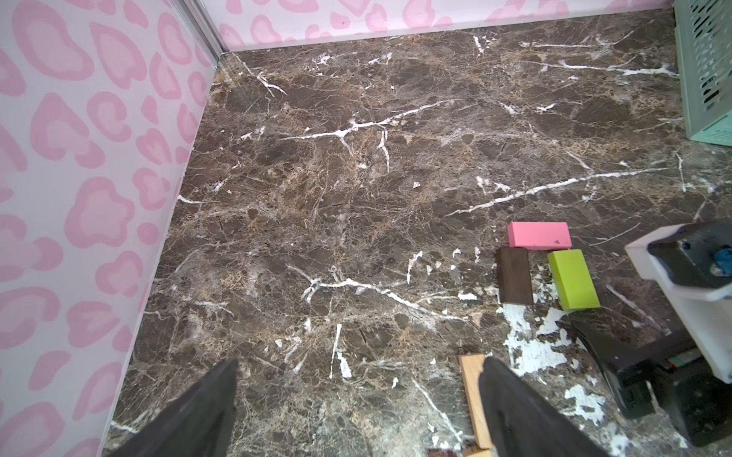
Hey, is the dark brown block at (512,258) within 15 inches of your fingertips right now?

yes

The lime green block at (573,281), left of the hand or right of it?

right

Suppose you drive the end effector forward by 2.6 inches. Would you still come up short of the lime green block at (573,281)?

yes

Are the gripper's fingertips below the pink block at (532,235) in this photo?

yes

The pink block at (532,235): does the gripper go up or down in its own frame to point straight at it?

down

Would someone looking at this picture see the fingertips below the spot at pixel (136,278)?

yes

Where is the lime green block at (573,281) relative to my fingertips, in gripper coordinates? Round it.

right 9 inches, down 3 inches, forward 6 inches

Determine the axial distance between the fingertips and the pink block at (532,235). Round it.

8 inches

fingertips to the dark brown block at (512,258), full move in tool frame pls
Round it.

right 7 inches, down 3 inches, forward 7 inches

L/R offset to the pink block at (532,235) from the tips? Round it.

right 8 inches

